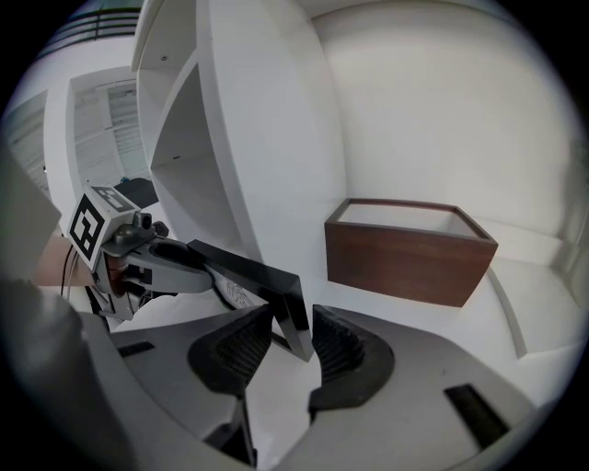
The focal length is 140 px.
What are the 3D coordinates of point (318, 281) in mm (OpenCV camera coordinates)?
(35, 59, 175)

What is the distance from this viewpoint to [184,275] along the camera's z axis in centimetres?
12.4

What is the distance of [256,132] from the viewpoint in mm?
67

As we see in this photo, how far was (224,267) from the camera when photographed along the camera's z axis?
105 mm

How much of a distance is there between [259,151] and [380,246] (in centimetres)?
14.3

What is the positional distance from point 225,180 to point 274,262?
0.200 feet

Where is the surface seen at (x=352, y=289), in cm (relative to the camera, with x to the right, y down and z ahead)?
(8.5, 7.4, 18.2)

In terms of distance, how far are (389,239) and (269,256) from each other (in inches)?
4.73

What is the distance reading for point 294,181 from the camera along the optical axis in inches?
4.04

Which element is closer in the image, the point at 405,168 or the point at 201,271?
the point at 201,271

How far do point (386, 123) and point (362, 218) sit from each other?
0.572ft

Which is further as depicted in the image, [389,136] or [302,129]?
[389,136]

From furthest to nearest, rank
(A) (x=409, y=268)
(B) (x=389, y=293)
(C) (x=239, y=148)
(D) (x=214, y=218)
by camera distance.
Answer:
(D) (x=214, y=218), (B) (x=389, y=293), (A) (x=409, y=268), (C) (x=239, y=148)

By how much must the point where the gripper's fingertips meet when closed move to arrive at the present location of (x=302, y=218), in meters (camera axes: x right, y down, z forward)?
(0.016, -0.069, 0.013)

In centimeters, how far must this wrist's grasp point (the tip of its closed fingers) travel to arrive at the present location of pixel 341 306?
9.7

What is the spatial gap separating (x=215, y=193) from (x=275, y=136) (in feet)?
0.92

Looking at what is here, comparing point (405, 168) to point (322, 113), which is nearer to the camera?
point (322, 113)

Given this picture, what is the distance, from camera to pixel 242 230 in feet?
0.27

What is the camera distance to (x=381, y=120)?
165mm

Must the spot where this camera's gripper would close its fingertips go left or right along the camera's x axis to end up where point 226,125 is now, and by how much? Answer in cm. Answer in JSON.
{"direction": "left", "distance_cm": 2.4}

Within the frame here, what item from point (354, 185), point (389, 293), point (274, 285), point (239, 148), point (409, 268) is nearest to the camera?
point (239, 148)

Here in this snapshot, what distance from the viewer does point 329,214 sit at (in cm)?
17.9

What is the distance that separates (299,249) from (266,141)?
88 mm

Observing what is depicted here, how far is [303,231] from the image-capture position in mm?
124

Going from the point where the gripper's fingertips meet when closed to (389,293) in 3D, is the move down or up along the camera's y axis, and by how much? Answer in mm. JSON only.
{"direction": "down", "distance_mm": 22}

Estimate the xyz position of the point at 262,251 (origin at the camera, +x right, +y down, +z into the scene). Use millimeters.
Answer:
(-19, 9, 86)

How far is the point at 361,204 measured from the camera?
8.90 inches
